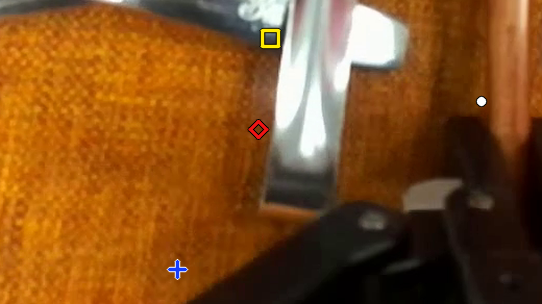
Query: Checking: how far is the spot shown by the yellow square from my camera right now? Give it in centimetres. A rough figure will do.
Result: 16
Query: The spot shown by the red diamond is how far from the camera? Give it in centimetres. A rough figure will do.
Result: 17
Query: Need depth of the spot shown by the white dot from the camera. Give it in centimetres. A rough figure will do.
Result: 17
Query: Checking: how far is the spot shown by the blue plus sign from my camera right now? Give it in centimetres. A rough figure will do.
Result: 17
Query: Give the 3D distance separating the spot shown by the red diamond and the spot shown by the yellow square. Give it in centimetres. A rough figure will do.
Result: 2
